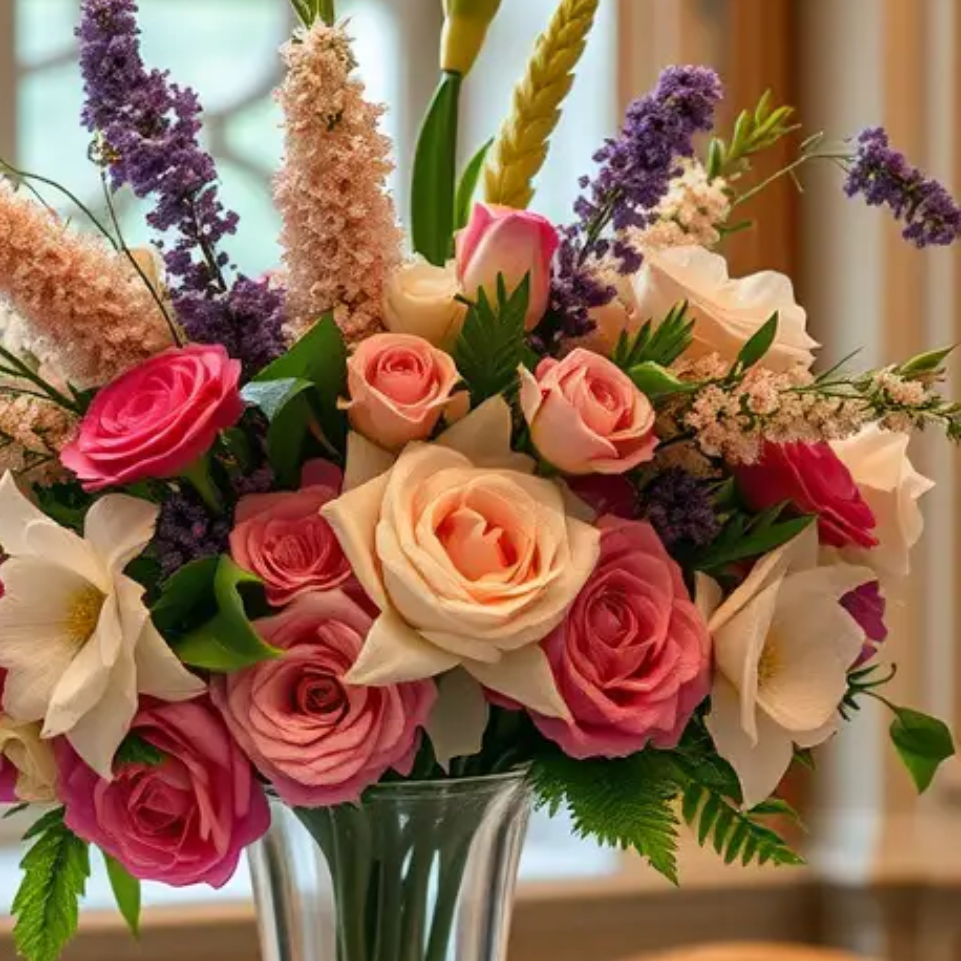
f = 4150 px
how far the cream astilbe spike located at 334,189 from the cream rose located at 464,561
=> Approximately 0.5 ft.
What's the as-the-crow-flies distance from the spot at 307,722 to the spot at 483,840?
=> Approximately 0.4 ft.
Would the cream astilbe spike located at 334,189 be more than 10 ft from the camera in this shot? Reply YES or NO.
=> NO.
